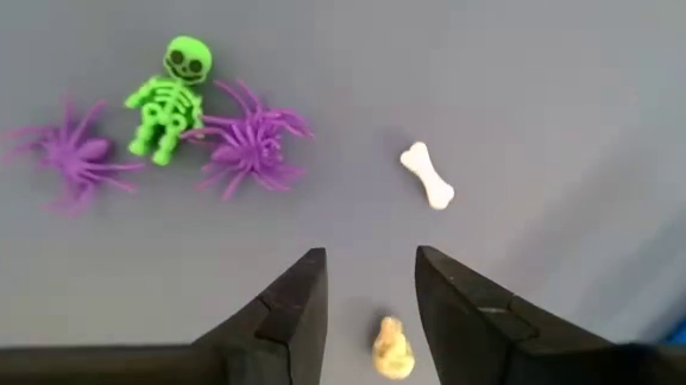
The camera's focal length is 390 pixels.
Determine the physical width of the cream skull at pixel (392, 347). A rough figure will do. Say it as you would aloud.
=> fifteen millimetres
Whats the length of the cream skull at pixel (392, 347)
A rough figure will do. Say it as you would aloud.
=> twenty-four millimetres
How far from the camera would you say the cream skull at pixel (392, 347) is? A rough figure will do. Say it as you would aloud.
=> one hundred forty-eight millimetres
